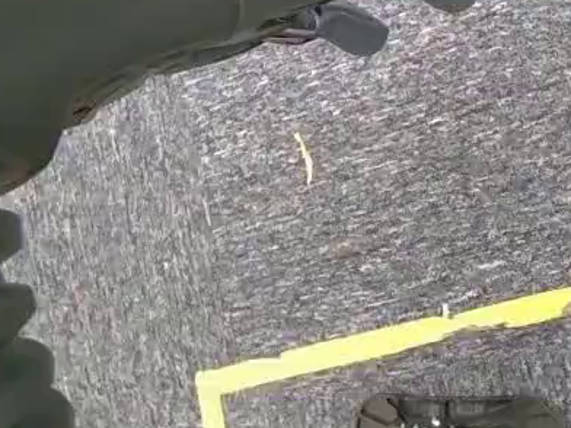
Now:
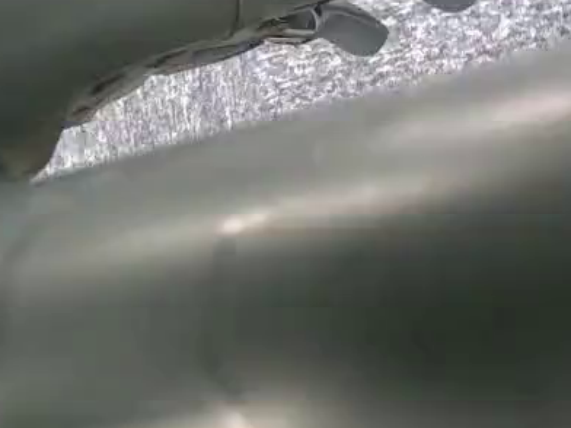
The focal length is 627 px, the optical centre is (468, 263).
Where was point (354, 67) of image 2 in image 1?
[286, 84]
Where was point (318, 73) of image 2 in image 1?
[246, 94]
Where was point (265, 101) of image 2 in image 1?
[196, 125]
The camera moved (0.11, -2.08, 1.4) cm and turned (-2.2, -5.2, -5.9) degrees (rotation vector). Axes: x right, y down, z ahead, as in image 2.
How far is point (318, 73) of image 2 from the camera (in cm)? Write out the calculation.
Match in image 1: (246, 94)
Lens distortion: small
With the camera's turn undone = (246, 94) rotated by (2.2, 5.2, 5.9) degrees = (325, 54)
Shift in y = 54 - 73 = -19 px
Pixels from centre = 54 - 263 = -209 px
Depth = (focal length * move down - pixels from centre * move ahead) / shift = (627 * (-2.08) - (-209) * 1.4) / (-19) = (-1304.16 - (-292.6)) / (-19) = -1011.56 / (-19) = 53.2 cm
